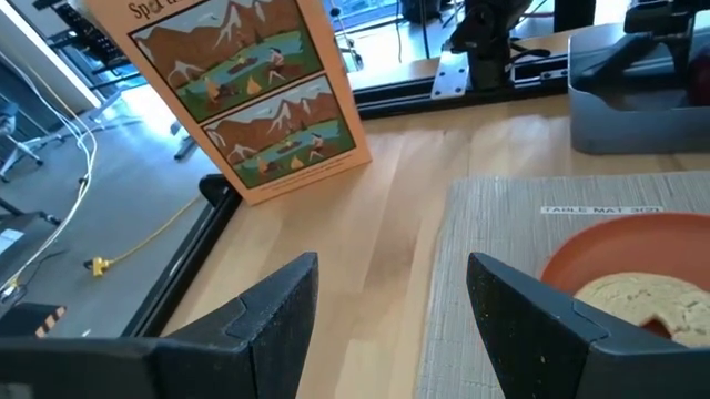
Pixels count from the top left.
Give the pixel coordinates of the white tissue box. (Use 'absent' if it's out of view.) absent
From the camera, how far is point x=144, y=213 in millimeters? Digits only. 2354
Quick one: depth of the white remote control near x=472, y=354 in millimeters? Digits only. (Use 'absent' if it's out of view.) absent
